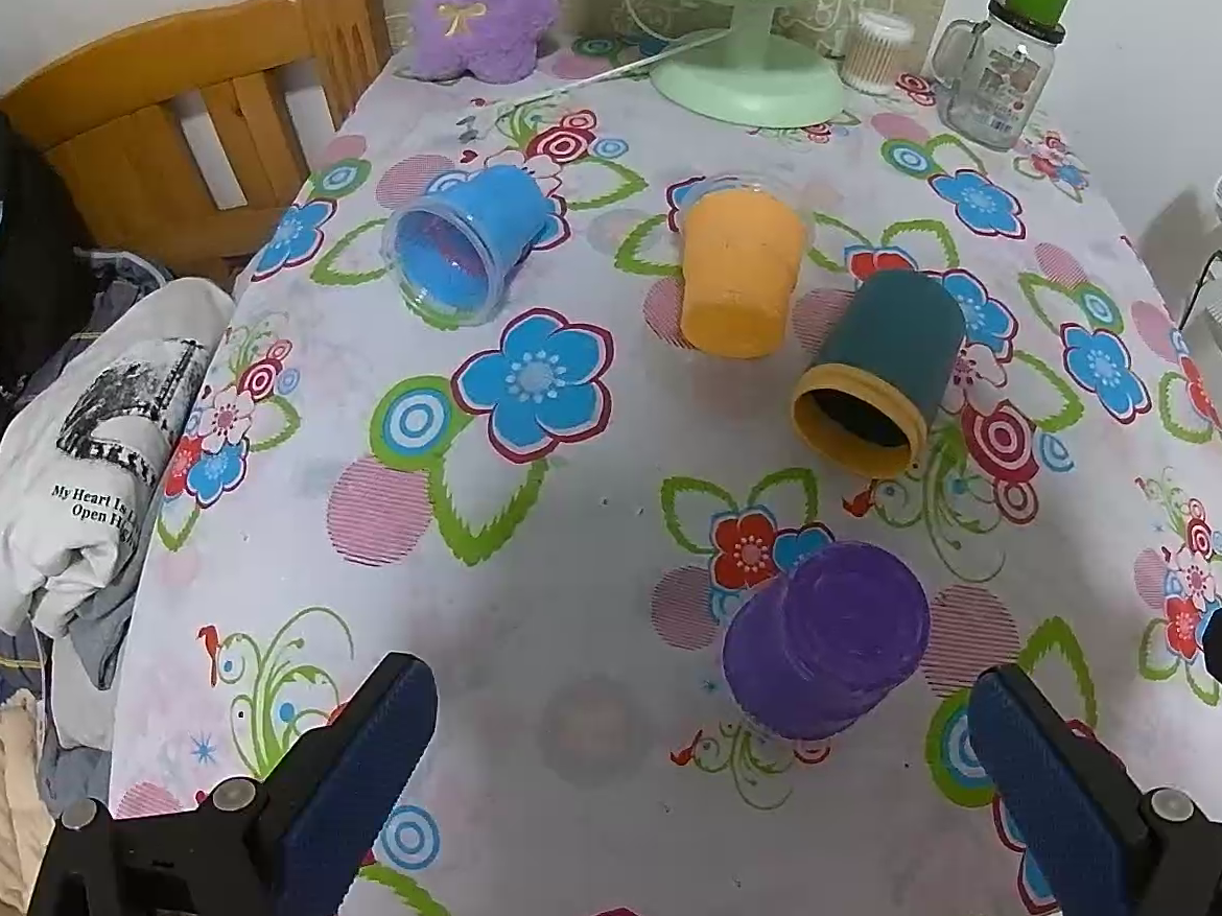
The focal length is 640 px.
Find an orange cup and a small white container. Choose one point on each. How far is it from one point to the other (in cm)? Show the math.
Orange cup: pixel (741, 283), depth ≈ 30.6 cm
Small white container: pixel (874, 50), depth ≈ 48.5 cm
Offset in the image plane ≈ 33.2 cm
Depth offset = 48.5 - 30.6 = 17.9 cm
Straight-line distance = √(offset in the image plane² + depth offset²) = √(33.2² + 17.9²) = 37.7 cm
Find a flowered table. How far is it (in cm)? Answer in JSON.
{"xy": [522, 581], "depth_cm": 27.9}
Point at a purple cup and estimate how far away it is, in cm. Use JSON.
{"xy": [825, 640], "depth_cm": 20.0}
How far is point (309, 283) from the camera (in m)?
0.350
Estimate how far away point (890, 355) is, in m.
0.288
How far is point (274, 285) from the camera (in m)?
0.347
